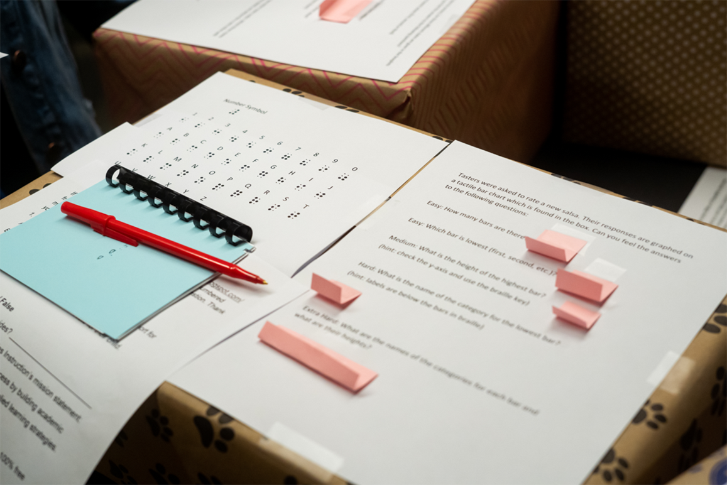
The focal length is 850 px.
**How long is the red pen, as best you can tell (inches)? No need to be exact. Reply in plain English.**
around 6 inches

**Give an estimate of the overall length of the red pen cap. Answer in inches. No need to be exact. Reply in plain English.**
It's about 2 inches long.

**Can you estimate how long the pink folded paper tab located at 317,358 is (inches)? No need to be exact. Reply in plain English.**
Somewhere around 3 inches.

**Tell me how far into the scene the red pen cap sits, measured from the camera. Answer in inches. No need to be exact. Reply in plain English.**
That's 22 inches.

